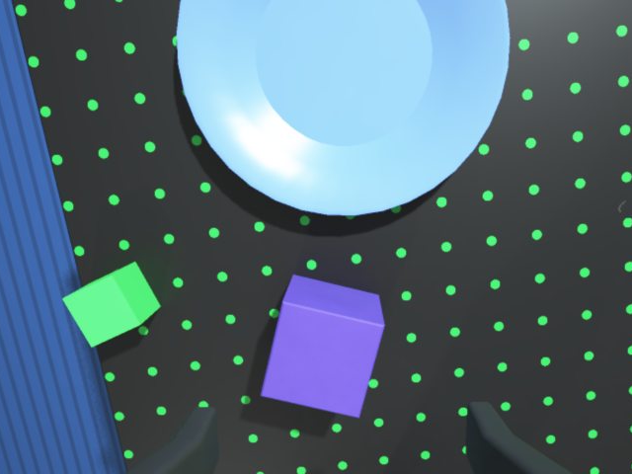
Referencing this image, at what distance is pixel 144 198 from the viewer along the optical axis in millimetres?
330

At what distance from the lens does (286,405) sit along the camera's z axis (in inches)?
13.81

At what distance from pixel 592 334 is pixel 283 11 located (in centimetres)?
28.3

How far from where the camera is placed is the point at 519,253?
0.321m

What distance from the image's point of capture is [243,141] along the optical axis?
30.3 centimetres

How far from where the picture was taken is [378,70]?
302 millimetres

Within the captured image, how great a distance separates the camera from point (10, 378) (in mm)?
1267

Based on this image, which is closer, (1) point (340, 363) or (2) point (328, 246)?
(1) point (340, 363)

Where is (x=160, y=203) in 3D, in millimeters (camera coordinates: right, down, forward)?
(-97, -21, 330)

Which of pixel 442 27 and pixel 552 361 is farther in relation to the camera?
pixel 552 361

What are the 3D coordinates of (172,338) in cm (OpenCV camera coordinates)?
(-9.5, 6.7, 34.6)

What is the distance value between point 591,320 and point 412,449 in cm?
15.0

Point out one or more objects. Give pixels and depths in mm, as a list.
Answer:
- block [112, 304]: 309 mm
- cube [324, 347]: 281 mm
- plate [343, 93]: 306 mm

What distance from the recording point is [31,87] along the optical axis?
113.3 cm

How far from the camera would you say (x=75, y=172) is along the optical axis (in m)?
0.329

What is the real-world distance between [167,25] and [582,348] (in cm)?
33.2

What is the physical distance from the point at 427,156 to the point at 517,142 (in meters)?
0.061
